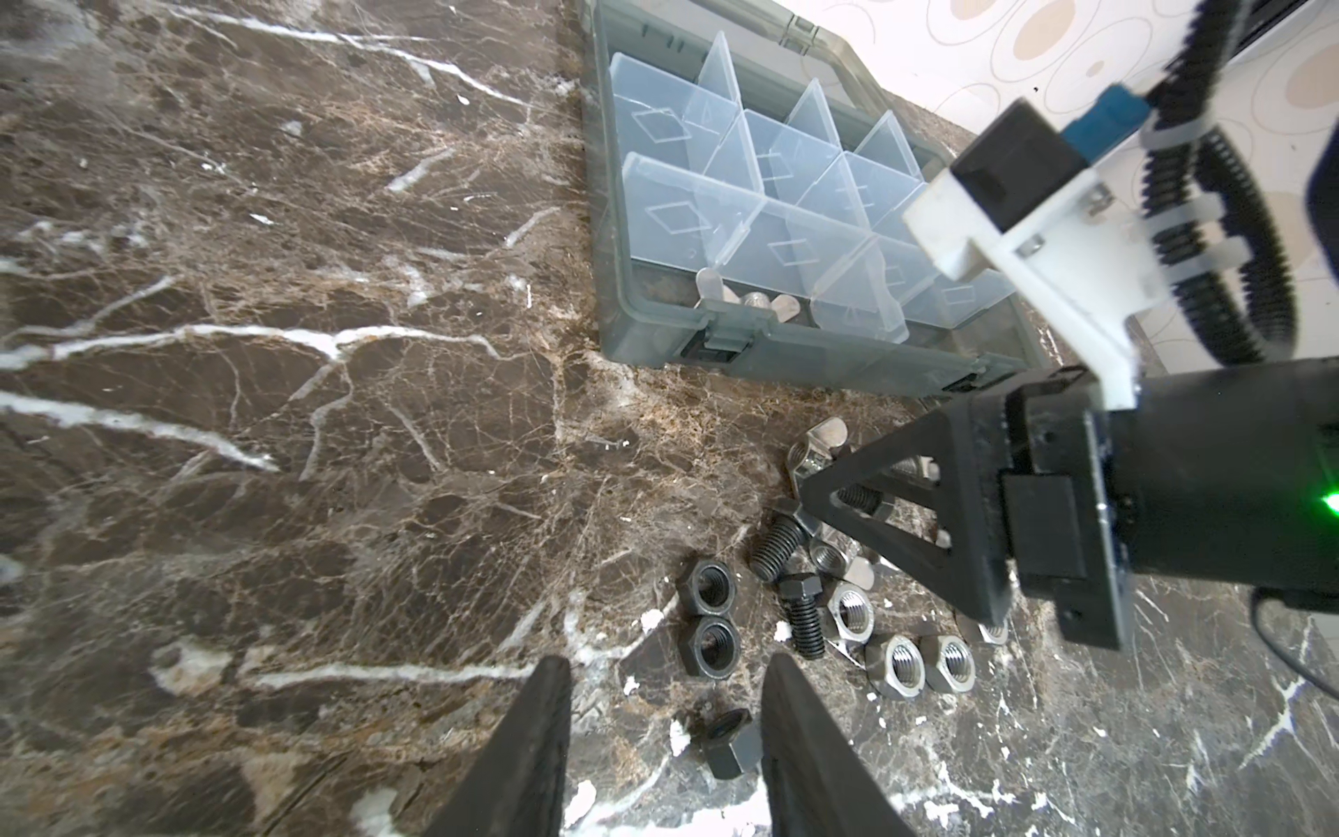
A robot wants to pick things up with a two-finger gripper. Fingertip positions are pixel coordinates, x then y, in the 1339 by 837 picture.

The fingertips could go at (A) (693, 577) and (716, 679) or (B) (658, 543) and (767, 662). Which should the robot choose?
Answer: B

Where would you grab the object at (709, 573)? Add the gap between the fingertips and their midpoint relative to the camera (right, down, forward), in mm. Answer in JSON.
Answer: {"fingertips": [[653, 616], [750, 621]], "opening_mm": 45, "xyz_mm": [16, 78, 192]}

